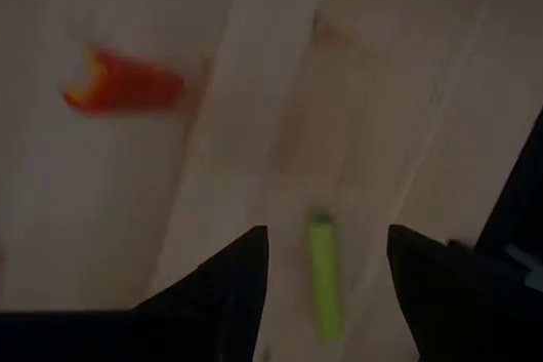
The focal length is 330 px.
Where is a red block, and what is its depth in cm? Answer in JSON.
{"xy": [123, 86], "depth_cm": 13.6}
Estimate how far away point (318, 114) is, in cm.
20.1
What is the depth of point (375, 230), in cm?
22.0
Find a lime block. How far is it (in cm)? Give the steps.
Pixel: (326, 278)
Endpoints: (312, 276), (339, 274)
Span in pixels = sqrt((339 - 312)^2 + (276 - 274)^2) = 27 px
Real span ≈ 1.9 cm
Depth = focal length * real span / span in pixels = 330 * 1.9 / 27 = 23.2 cm
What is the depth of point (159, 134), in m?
0.200
